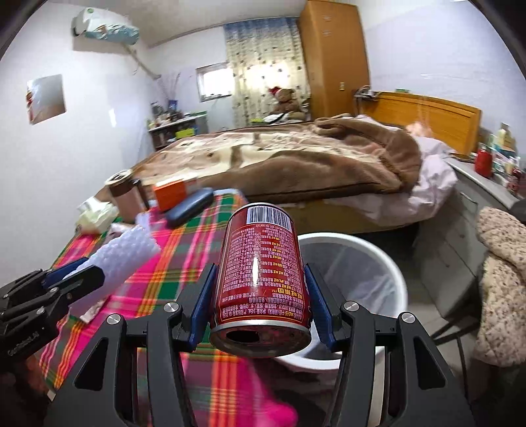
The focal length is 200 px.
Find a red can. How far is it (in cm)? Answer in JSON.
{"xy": [262, 309], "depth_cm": 7.4}
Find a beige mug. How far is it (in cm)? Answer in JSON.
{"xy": [128, 193], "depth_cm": 45.3}
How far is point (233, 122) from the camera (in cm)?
258.4
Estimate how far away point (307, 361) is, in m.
0.17
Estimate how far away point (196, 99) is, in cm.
240.0
